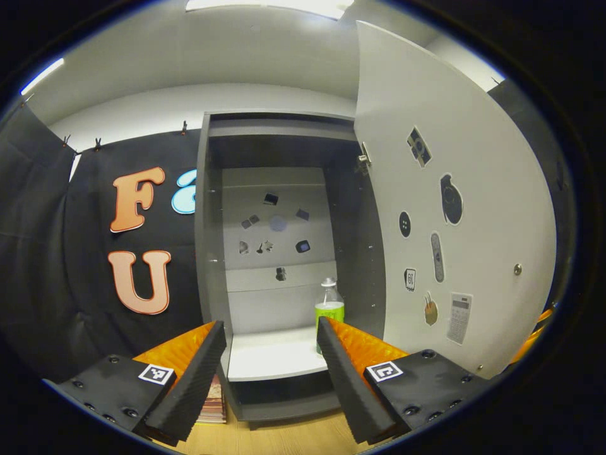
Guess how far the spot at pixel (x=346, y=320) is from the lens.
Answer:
The spot at pixel (x=346, y=320) sits about 22.4 in away.
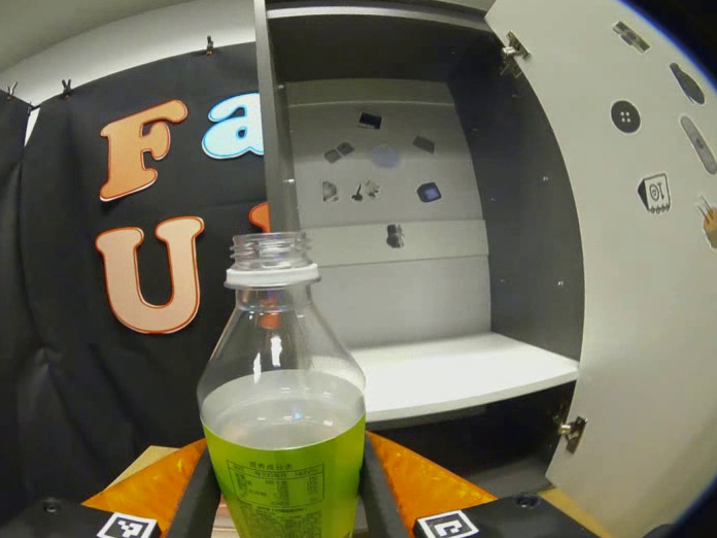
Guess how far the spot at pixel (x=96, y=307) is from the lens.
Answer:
The spot at pixel (x=96, y=307) sits about 25.9 in away.
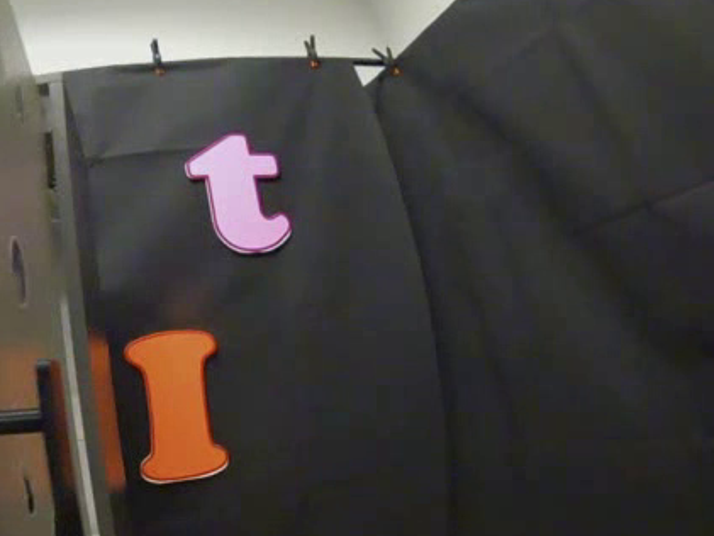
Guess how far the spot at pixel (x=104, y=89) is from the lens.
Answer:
The spot at pixel (x=104, y=89) sits about 37.0 in away.
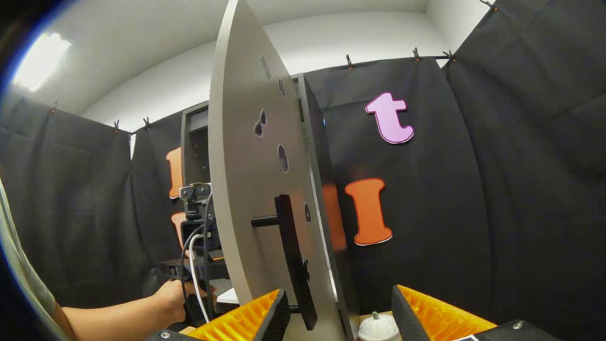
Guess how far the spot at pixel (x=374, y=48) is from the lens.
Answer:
The spot at pixel (x=374, y=48) sits about 54.3 in away.
